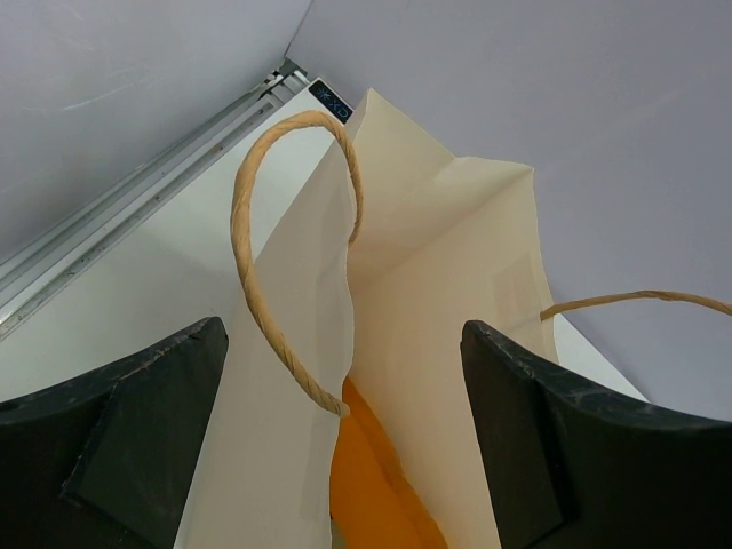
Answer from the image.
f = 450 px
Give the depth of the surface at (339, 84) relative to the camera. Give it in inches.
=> 26.1 inches.
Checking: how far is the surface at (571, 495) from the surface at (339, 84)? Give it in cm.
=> 67.5 centimeters.
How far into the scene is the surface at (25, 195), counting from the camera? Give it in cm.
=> 34.8 centimeters.
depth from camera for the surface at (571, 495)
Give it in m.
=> 0.072 meters.
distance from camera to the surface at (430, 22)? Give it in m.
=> 0.538 meters.
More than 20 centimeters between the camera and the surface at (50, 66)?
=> Yes.
